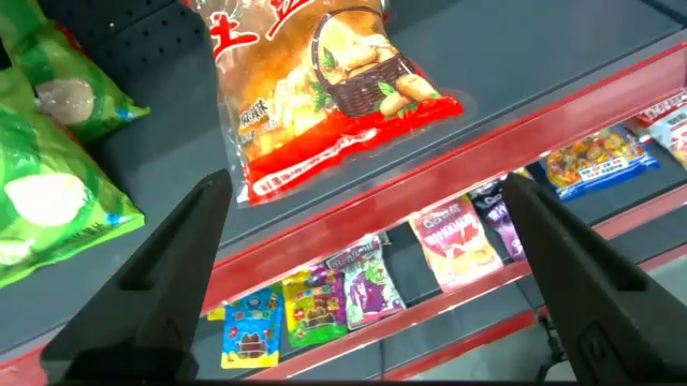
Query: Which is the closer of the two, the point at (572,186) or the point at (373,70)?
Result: The point at (373,70).
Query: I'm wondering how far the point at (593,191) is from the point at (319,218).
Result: Around 558 mm.
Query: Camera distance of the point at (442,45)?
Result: Around 301 mm.
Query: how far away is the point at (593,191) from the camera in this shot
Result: Around 600 mm.
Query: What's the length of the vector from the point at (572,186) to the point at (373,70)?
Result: Around 513 mm.
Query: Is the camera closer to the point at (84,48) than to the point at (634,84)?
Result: No.
